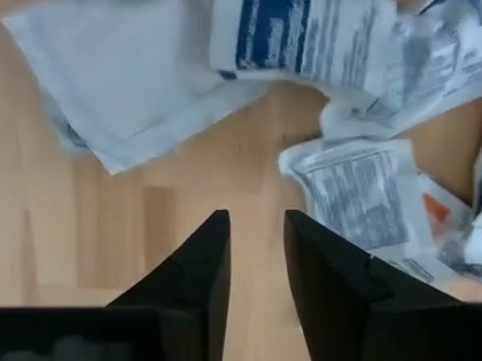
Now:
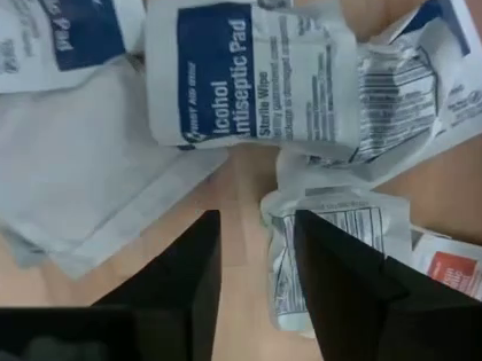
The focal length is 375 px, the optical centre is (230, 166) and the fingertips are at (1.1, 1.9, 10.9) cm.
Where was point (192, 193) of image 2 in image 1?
[231, 116]
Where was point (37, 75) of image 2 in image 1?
out of view
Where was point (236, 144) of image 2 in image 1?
[277, 80]
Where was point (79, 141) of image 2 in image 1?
[144, 49]
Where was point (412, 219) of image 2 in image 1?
[414, 159]
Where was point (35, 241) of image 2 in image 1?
[80, 133]
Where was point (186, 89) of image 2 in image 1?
[247, 20]
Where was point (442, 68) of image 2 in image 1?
[463, 34]
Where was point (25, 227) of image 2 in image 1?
[76, 118]
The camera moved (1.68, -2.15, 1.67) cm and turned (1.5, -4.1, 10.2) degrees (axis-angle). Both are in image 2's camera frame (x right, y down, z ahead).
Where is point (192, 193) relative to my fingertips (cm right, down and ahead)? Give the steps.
Same point in image 1: (231, 116)
Lens distortion: small
With the camera's turn undone = (231, 116) rotated by (-1.5, 4.1, -10.2) degrees = (250, 124)
Parallax in y = 124 - 193 = -69 px
Pixels from centre = 124 - 166 = -42 px
Depth = (focal length * move down - pixels from centre * move ahead) / parallax = (375 * (-2.15) - (-42) * 1.67) / (-69) = (-806.25 - (-70.14)) / (-69) = -736.11 / (-69) = 10.7 cm
Right of the camera = (x - centre x) * depth / focal length = (192 - 230) * 10.7 / 375 = -1.1 cm
Down from the camera = (y - centre y) * depth / focal length = (193 - 166) * 10.7 / 375 = 0.8 cm
Offset = (right, down, depth) - fingertips = (-1.1, 0.8, 10.7) - (1.1, 1.9, 10.9) = (-2.2, -1.1, -0.2) cm
Between the fingers? maybe
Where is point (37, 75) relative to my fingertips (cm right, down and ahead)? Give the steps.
Same point in image 1: out of view, so can't triangulate
Depth ≈ 9.5 cm
Right of the camera = (x - centre x) * depth / focal length = (37 - 230) * 9.5 / 375 = -4.9 cm
Down from the camera = (y - centre y) * depth / focal length = (75 - 166) * 9.5 / 375 = -2.3 cm
Offset = (right, down, depth) - fingertips = (-4.9, -2.3, 9.5) - (1.1, 1.9, 10.9) = (-6.0, -4.2, -1.4) cm
Between the fingers? no
